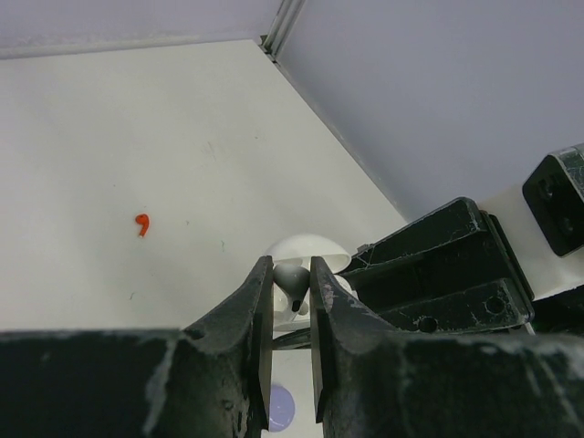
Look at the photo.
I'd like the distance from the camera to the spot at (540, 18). 51.5 centimetres
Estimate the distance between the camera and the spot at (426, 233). 19.1 centimetres
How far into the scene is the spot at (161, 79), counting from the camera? 61.2 centimetres
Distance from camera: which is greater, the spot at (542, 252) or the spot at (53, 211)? the spot at (53, 211)
